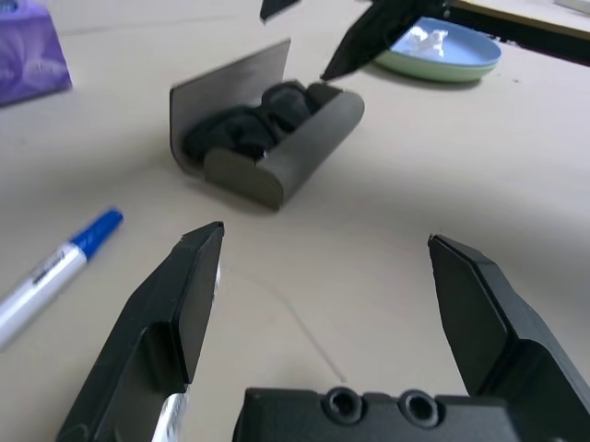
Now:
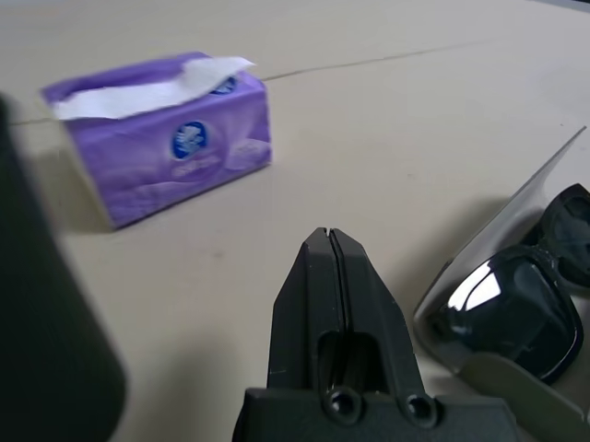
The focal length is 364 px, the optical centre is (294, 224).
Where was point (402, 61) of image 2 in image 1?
[196, 24]
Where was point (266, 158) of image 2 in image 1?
[65, 81]
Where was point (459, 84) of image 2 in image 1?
[239, 39]
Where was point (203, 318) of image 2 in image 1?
[8, 175]
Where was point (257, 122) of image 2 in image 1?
[48, 44]
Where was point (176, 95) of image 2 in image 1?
out of view
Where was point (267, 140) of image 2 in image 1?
[62, 62]
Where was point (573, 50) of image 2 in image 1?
[325, 23]
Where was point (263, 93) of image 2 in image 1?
[48, 18]
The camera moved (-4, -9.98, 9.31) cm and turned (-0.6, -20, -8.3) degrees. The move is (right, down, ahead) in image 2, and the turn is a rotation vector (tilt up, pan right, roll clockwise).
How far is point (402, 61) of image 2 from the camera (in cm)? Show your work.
Same point in image 1: (196, 24)
Lens distortion: small
With the camera's turn undone = (196, 24) rotated by (0.6, 20, 8.3) degrees = (354, 20)
Parallax in x = 354 - 402 = -48 px
Pixels from centre = 354 - 294 = 60 px
Depth = (focal length × move right - pixels from centre × move ahead) / parallax = (364 × (-4) - 60 × 9.31) / (-48) = (-1456 - 558.6) / (-48) = -2014.6 / (-48) = 42.0 cm
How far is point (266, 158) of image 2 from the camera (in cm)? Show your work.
Same point in image 1: (65, 81)
Lens distortion: small
With the camera's turn undone = (65, 81) rotated by (0.6, 20, 8.3) degrees = (234, 76)
Parallax in y = 76 - 158 = -82 px
Pixels from centre = 76 - 224 = -148 px
Depth = (focal length × move down - pixels from centre × move ahead) / parallax = (364 × (-9.98) - (-148) × 9.31) / (-82) = (-3632.72 - (-1377.88)) / (-82) = -2254.84 / (-82) = 27.5 cm
